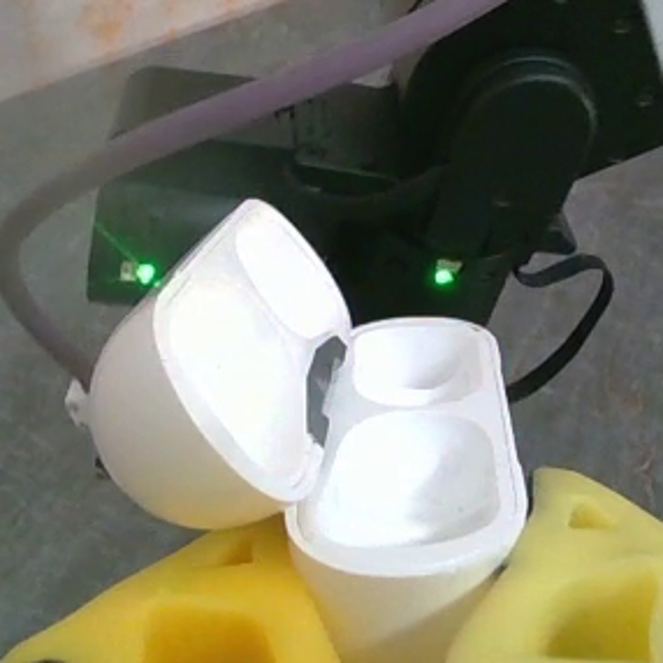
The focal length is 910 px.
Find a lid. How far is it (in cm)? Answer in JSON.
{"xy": [200, 430], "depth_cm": 6.9}
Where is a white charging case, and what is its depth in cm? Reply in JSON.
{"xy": [406, 506], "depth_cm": 8.1}
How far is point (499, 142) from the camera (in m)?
0.217
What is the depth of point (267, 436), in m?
0.076
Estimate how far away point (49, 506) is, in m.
0.441
